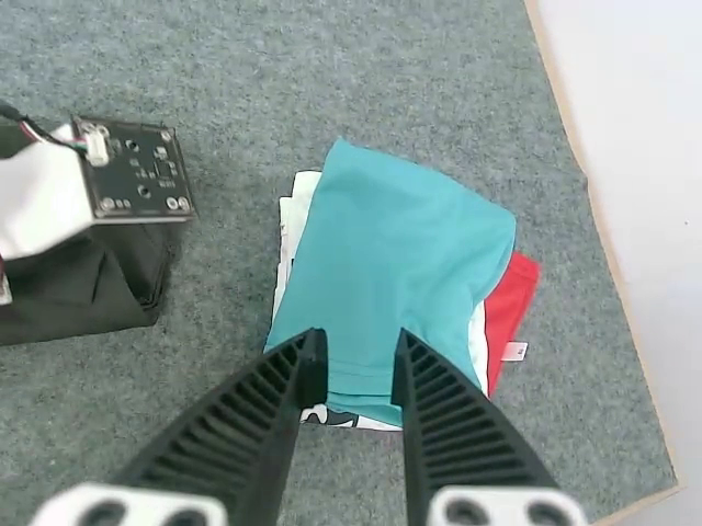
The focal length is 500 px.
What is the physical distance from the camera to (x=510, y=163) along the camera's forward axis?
18.21 inches

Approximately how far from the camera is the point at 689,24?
1.389ft

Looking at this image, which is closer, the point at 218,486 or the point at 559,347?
the point at 218,486

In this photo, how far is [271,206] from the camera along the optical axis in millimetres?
352

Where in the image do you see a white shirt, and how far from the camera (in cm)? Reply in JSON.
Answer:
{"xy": [287, 235], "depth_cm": 33.4}

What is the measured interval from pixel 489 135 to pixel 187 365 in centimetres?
33.2

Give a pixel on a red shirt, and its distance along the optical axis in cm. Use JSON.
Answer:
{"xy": [514, 301], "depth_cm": 35.9}

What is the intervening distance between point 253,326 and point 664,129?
404mm

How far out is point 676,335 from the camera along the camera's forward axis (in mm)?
449

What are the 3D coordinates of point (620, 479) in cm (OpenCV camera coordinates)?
(22.2, 17.9, 40.5)

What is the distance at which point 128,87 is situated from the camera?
0.338 meters

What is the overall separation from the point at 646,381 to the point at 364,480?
11.52 inches

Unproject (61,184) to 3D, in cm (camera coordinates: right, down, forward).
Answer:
(-9.9, -2.6, 17.4)

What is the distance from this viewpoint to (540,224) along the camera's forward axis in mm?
455

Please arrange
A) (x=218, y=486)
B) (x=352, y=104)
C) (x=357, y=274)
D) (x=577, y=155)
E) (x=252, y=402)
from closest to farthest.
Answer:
(x=218, y=486)
(x=252, y=402)
(x=357, y=274)
(x=352, y=104)
(x=577, y=155)

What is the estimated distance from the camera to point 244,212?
0.342 metres

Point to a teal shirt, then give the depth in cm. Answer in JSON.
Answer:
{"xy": [395, 252], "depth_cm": 31.9}

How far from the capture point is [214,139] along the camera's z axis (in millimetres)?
350

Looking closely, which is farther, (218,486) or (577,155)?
(577,155)

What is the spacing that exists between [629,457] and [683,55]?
1.142 feet
